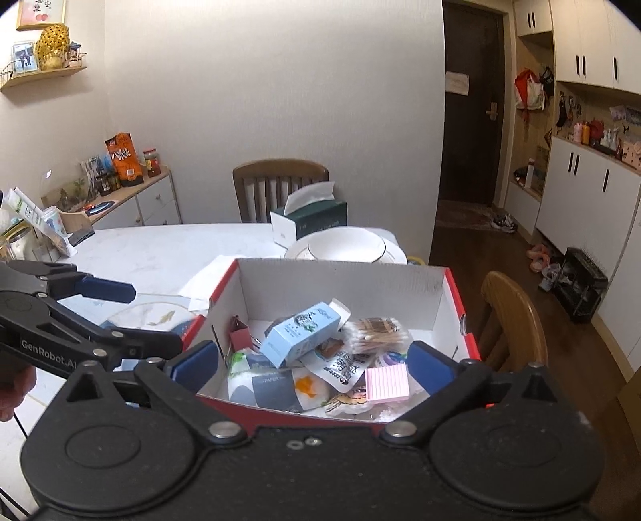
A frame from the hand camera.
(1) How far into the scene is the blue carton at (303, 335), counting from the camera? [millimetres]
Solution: 283 millimetres
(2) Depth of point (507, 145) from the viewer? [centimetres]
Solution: 223.1 centimetres
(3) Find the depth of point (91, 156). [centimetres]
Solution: 105.1 centimetres
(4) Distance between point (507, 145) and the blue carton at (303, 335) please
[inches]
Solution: 117.8 inches
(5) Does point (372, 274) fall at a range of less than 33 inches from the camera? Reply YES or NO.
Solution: YES
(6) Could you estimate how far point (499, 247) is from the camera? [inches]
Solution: 81.2 inches
